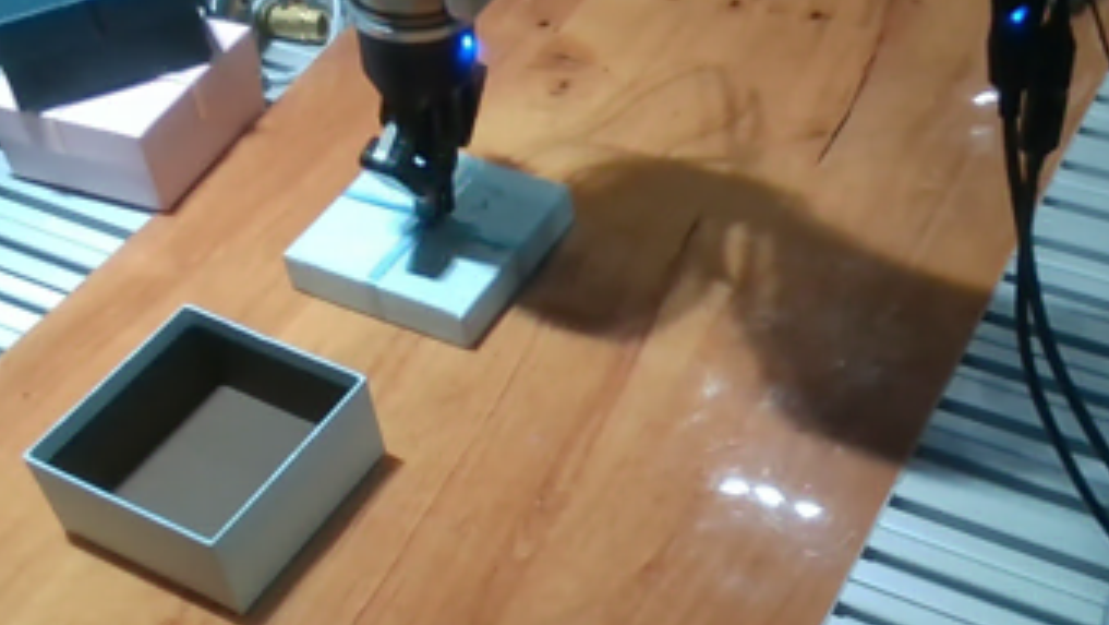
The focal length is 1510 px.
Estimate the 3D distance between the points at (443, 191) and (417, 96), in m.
0.133
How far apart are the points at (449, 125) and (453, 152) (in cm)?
2.3
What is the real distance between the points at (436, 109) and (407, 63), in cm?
5.2
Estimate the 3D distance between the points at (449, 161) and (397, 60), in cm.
12.9
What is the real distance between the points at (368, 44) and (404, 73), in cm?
2.9
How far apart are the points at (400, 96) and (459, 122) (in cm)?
7.2
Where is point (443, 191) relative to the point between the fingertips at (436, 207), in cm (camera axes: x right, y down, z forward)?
0.4, -1.2, 0.5
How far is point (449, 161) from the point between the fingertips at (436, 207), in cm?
3.8
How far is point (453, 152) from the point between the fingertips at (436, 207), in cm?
4.7
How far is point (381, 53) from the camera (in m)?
0.942
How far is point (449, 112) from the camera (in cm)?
102.1
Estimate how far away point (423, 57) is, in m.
0.937
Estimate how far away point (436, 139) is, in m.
1.004
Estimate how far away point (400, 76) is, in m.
0.949
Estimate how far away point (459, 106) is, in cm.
101.4
